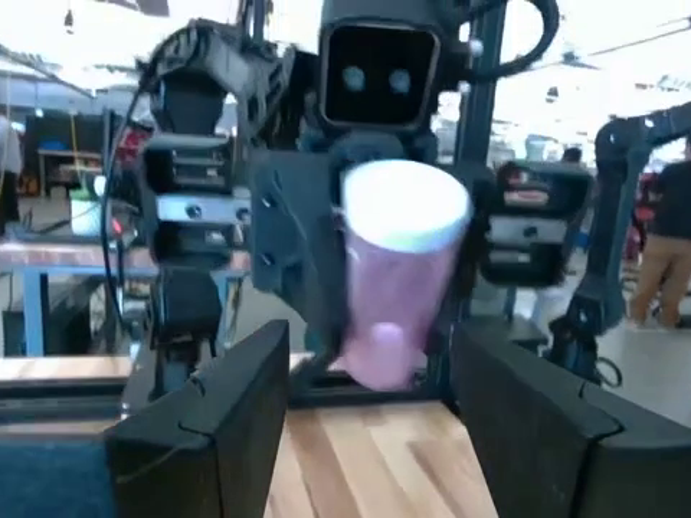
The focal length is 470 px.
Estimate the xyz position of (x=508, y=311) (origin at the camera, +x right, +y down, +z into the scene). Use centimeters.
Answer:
(84.2, 27.2, 241.7)

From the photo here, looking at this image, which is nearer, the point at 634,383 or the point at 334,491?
the point at 334,491

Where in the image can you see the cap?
[406, 209]

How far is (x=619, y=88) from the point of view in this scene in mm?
3938

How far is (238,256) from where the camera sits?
0.208 meters

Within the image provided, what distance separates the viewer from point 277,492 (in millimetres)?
445

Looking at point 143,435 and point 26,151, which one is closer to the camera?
point 143,435

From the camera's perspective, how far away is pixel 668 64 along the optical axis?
381.6 centimetres

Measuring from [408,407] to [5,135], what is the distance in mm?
5161

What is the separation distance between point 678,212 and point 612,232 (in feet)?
10.658

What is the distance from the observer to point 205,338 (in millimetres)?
579

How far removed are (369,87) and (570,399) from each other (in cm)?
15.7

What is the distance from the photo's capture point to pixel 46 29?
13.728ft

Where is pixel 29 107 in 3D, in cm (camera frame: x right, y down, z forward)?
(-299.5, -143.9, 433.0)

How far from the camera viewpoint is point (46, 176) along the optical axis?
14.758 feet

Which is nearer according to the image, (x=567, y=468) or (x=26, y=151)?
(x=567, y=468)

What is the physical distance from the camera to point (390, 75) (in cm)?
19.1

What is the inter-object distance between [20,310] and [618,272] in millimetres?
1853
